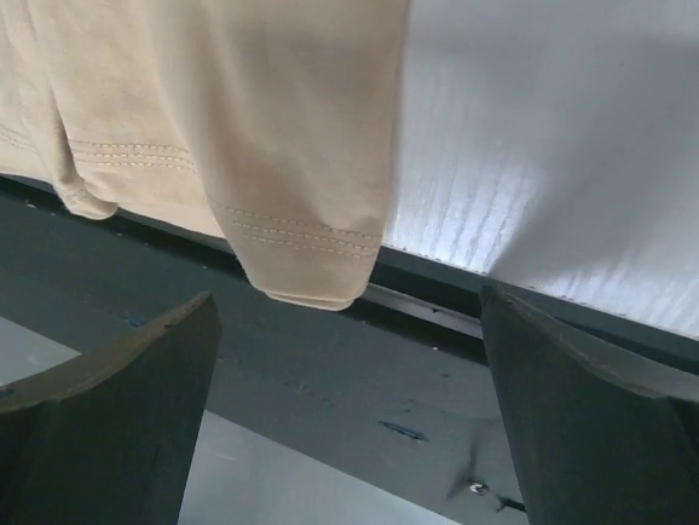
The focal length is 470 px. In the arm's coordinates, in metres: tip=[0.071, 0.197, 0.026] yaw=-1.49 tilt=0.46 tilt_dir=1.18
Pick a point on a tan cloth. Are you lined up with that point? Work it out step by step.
Tan cloth: at (203, 88)
Going straight down, the gripper lands at: (357, 289)
Error right in the image ≈ -0.053 m
Error up in the image ≈ 0.056 m
Image right, in the arm's axes = (cos(yaw), sin(yaw)) = (cos(-1.49), sin(-1.49)) = (0.081, -0.997)
Image up, in the arm's axes = (-sin(yaw), cos(yaw)) = (0.997, 0.081)
Move = error right * image right + error up * image up = -0.053 * (0.081, -0.997) + 0.056 * (0.997, 0.081) = (0.052, 0.057) m
New position = tip + move = (0.071, 0.197) + (0.052, 0.057) = (0.123, 0.254) m
Length of the move = sqrt(0.052^2 + 0.057^2) = 0.077 m
Lined up (within 0.02 m)? 0.077 >= 0.02, so no
